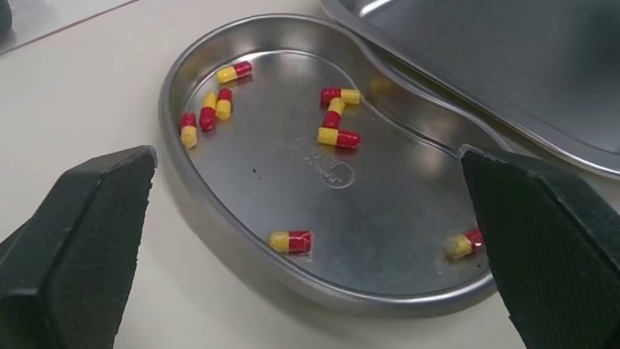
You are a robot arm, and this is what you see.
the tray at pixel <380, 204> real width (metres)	0.144
